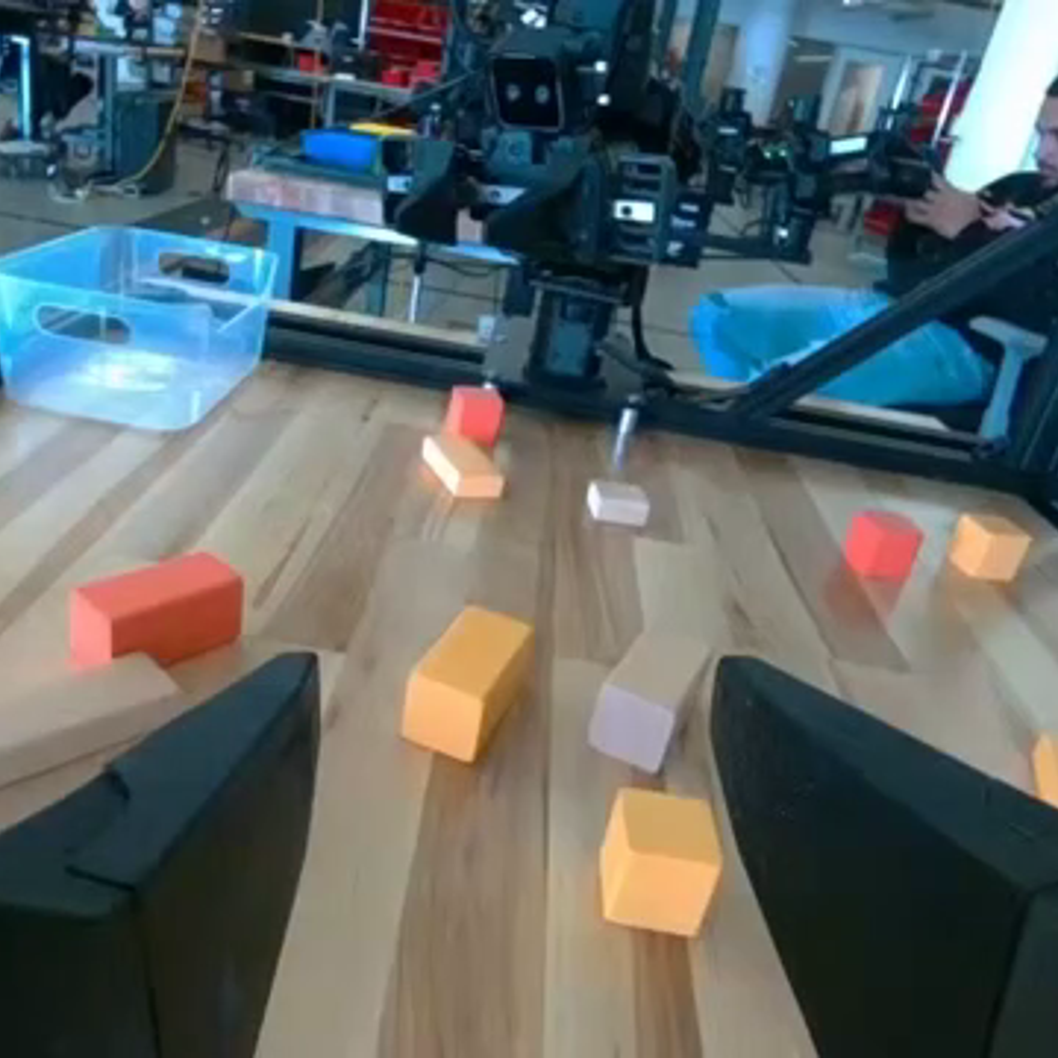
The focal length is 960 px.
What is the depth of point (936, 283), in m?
0.70
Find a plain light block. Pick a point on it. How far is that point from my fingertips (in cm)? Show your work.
Where the fingertips would meet: pixel (536, 704), depth ≈ 11.0 cm
Plain light block: pixel (653, 680), depth ≈ 36.9 cm
Ahead = object depth - fingertip depth = 36.9 - 11.0 = 25.9 cm
Right of the fingertips ≈ 7.0 cm
Down from the fingertips ≈ 3.6 cm
Straight-line distance = √(ahead² + right² + down²) = √(25.9² + 7.0² + 3.6²) = 27.1 cm
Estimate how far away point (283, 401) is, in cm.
66.9
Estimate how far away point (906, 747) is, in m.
0.08
